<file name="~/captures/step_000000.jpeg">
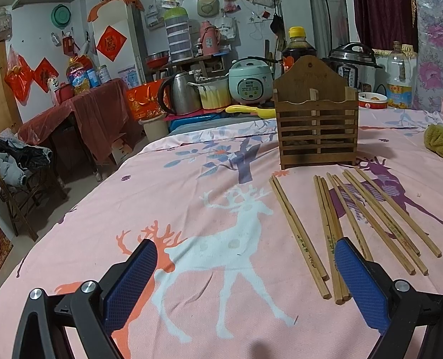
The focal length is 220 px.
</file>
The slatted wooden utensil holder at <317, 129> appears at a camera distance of 333 millimeters.
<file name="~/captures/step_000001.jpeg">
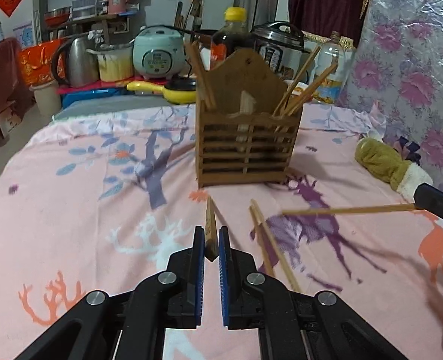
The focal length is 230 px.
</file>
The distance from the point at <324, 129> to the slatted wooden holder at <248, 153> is 355 millimeters.
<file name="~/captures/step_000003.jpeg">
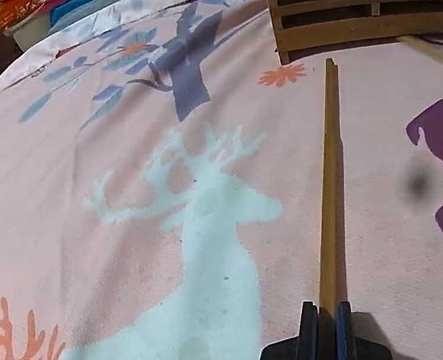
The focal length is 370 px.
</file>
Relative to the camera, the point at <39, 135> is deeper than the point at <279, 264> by 143 millimeters.
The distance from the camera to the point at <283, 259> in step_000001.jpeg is 253 millimeters.
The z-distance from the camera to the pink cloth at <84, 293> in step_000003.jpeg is 159 millimeters.
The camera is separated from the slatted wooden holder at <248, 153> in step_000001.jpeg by 328 millimeters.
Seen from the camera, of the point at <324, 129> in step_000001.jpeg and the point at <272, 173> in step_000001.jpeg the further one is the point at <324, 129> in step_000001.jpeg.
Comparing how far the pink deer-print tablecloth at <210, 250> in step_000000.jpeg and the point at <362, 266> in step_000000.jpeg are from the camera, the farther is the pink deer-print tablecloth at <210, 250> in step_000000.jpeg.
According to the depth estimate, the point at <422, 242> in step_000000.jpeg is 157 millimeters from the camera.
